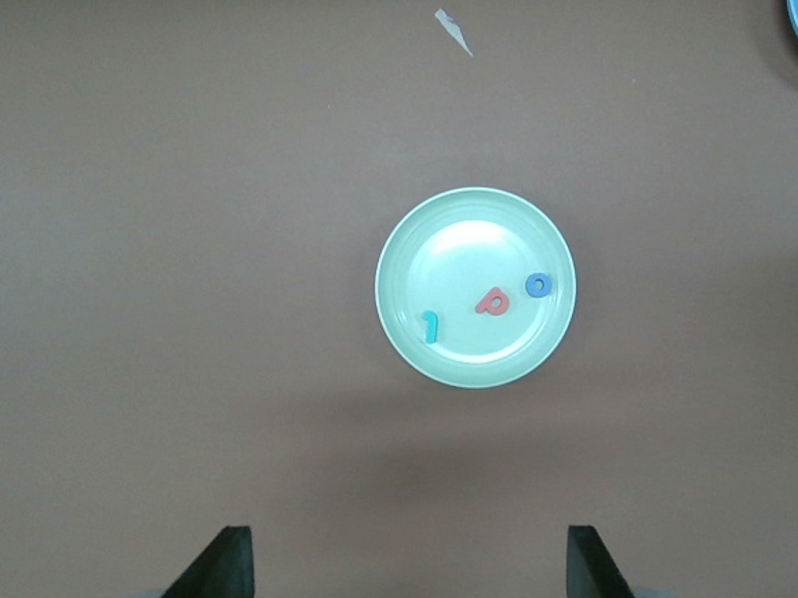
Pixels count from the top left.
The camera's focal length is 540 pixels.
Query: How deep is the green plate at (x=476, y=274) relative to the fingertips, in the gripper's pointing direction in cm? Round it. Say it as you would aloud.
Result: thirty-nine centimetres
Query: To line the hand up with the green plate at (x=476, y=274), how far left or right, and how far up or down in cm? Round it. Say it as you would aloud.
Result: four centimetres right / nine centimetres up
